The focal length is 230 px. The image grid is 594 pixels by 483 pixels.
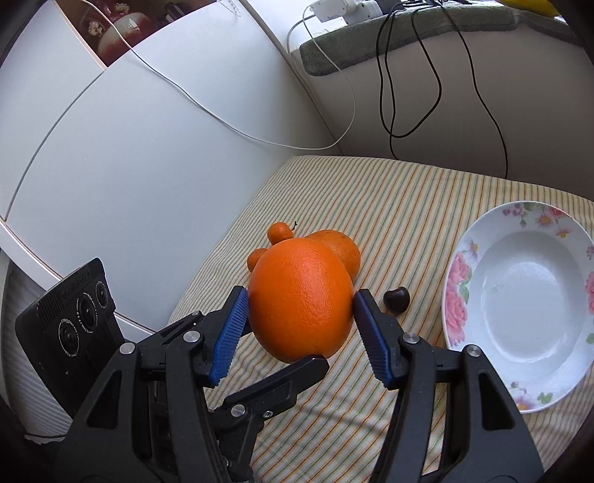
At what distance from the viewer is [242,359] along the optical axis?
0.23m

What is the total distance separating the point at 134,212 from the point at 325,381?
0.37m

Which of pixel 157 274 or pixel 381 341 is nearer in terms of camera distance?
pixel 381 341

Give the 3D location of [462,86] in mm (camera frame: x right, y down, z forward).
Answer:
(255, -229, 228)

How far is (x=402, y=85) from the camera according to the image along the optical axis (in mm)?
302

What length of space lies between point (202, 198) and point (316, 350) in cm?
36.1

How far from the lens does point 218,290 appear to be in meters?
0.34

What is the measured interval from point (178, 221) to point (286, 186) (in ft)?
0.67

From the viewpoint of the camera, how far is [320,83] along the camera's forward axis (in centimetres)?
41.4

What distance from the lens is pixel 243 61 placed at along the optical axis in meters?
0.35

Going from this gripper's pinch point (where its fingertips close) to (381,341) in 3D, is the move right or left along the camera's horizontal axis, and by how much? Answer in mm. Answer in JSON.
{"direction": "right", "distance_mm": 30}

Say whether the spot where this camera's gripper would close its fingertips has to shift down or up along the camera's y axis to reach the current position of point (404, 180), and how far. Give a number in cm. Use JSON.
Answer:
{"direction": "up", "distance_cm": 10.7}

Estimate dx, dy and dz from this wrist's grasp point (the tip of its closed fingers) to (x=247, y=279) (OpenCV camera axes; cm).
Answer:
(-7.4, 2.8, 18.9)

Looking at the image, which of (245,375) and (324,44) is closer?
(245,375)

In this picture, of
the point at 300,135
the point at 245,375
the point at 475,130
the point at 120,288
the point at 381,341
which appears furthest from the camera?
the point at 300,135

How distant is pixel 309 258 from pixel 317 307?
0.086 ft

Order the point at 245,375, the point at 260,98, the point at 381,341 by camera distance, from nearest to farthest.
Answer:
the point at 381,341 < the point at 245,375 < the point at 260,98

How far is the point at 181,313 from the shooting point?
0.36 metres

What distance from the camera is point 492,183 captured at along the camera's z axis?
0.19 metres

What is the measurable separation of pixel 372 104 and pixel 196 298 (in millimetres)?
489

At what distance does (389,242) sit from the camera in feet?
0.77

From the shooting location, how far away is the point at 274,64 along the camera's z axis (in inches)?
15.57

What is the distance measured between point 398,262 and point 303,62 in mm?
431

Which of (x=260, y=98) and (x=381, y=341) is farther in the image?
(x=260, y=98)

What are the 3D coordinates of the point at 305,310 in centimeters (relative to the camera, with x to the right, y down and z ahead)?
(0.3, 3.5, 10.3)

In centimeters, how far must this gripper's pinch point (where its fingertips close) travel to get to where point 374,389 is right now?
11.5

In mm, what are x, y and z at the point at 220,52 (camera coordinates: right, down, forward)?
(-149, -347, 316)
